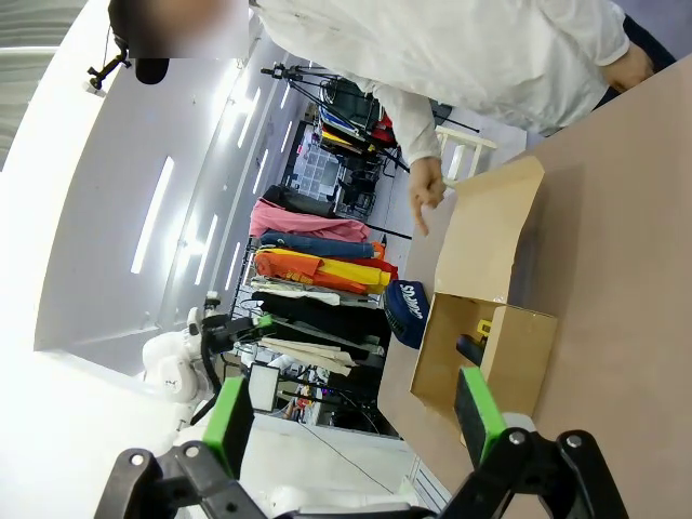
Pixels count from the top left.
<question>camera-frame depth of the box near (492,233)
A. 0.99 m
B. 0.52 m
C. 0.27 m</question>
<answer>B</answer>
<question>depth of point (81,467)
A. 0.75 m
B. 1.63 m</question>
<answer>B</answer>
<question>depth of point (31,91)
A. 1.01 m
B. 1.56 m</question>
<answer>B</answer>
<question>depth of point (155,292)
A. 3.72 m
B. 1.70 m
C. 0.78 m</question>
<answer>A</answer>
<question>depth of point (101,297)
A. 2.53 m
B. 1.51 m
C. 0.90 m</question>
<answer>A</answer>
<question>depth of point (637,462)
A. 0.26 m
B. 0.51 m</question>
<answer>A</answer>
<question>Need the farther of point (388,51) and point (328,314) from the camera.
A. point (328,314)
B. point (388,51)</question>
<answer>A</answer>
